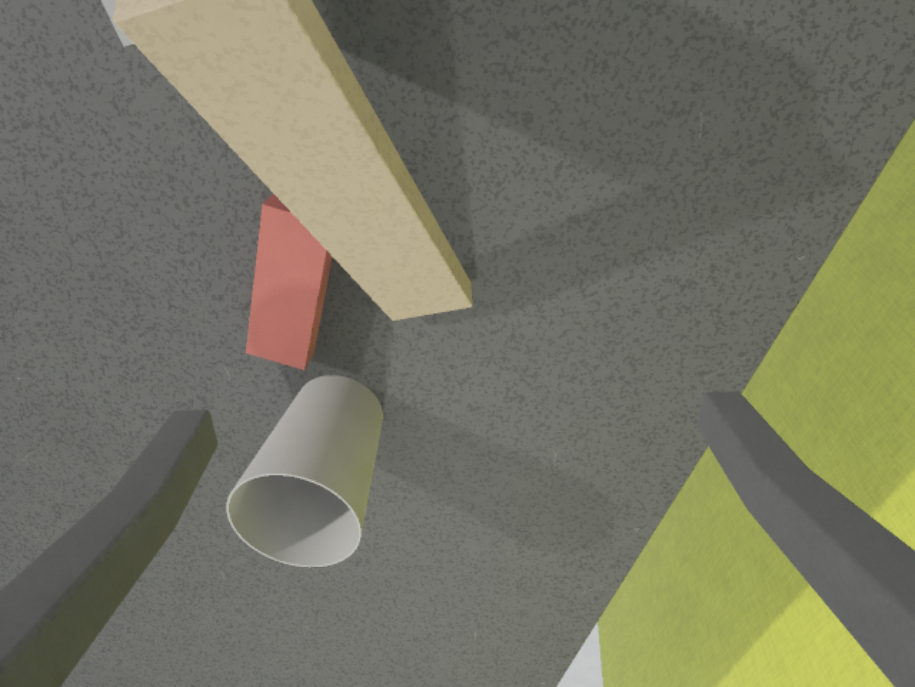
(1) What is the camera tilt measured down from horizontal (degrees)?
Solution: 56
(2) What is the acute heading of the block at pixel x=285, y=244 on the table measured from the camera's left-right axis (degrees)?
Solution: 74
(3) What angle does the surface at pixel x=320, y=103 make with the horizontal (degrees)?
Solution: 35
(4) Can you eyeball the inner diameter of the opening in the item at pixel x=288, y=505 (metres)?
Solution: 0.071
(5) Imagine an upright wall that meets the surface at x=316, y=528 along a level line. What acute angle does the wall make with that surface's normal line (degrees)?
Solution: 85
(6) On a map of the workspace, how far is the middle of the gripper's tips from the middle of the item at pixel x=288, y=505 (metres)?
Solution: 0.200
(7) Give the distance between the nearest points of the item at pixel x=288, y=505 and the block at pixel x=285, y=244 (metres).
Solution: 0.016
